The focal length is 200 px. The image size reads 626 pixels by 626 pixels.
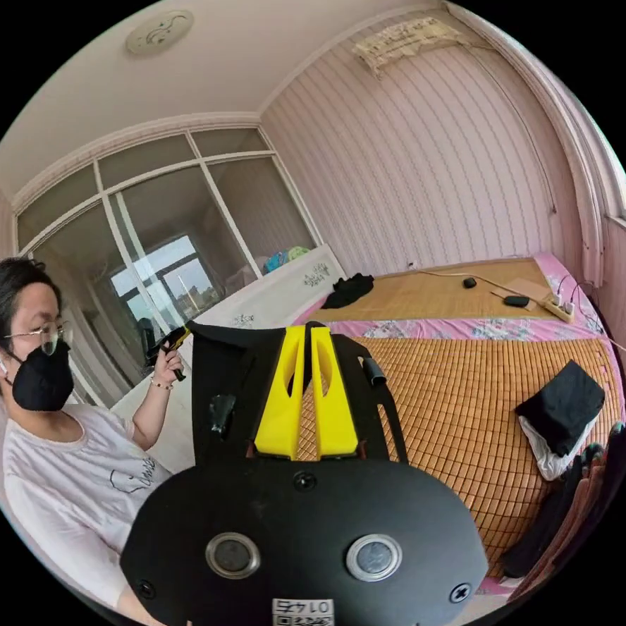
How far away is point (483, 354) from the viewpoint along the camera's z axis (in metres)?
0.552

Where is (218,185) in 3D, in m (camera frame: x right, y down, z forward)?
(-0.851, -1.179, 1.482)

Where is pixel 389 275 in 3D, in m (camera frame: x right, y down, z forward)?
(0.710, -0.350, 1.751)

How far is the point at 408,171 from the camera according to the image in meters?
1.223

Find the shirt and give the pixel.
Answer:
(223,383)

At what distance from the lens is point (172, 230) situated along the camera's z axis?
123.8 cm

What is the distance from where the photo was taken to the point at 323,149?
1510mm

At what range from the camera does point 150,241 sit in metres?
1.130

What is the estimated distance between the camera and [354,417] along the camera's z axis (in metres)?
0.064

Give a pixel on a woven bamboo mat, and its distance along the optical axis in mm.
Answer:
[452, 404], 465 mm

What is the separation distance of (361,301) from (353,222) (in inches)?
32.35

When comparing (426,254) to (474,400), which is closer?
(474,400)

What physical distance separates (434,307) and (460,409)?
666 millimetres

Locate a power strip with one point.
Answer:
[561,306]

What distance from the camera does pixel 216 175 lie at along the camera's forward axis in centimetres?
146.2

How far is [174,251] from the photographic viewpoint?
125.4cm

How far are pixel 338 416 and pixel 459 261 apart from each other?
1786 mm

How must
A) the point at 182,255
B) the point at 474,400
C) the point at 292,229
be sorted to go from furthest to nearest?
the point at 292,229, the point at 182,255, the point at 474,400

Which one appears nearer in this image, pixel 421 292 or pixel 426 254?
pixel 421 292

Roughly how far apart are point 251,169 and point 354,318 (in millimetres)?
1807
